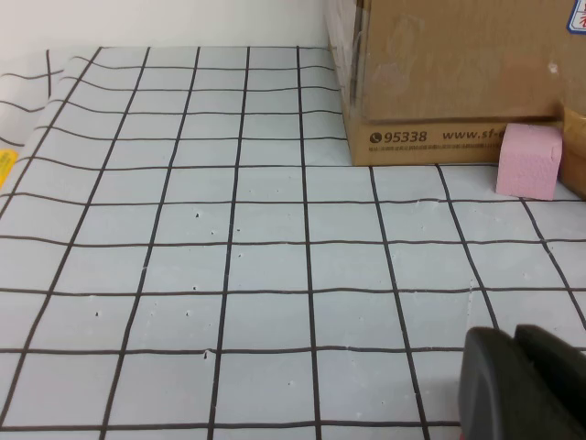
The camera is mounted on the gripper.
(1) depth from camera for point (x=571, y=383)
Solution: Around 9 cm
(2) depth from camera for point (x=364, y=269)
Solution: Around 33 cm
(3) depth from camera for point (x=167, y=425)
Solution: Around 26 cm
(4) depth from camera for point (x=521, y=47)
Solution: Around 34 cm
